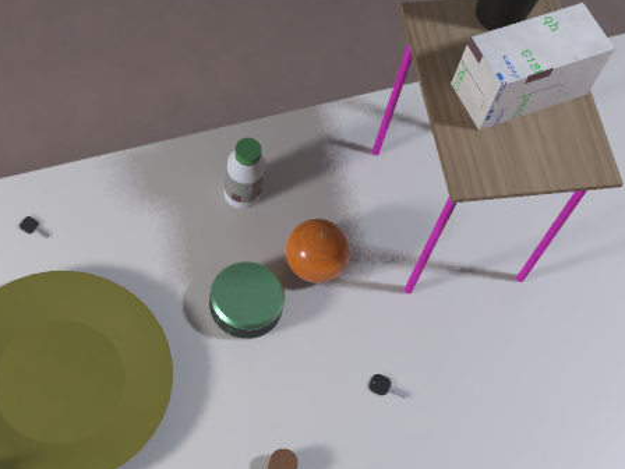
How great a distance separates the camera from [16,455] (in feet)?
3.678

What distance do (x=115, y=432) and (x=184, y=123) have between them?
1.222 meters

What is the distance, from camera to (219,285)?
1223 mm

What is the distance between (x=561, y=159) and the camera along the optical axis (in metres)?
1.090

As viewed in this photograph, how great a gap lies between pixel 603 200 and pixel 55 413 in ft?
2.366

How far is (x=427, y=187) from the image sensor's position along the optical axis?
4.470 ft

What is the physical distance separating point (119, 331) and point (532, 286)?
1.616 feet

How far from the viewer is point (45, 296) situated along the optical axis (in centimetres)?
121.0

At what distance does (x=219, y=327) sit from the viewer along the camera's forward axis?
4.036 ft

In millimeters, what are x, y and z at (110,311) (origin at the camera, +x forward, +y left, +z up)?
(1214, 228, -88)

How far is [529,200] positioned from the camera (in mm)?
1373

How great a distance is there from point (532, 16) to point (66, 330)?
0.612 metres

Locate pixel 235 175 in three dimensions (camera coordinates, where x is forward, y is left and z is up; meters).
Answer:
(1.253, 0.090, 0.069)

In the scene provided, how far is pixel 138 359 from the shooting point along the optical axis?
119.4 cm

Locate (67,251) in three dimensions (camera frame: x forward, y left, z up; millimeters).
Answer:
(1256, 287, -20)

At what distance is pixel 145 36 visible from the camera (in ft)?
7.815
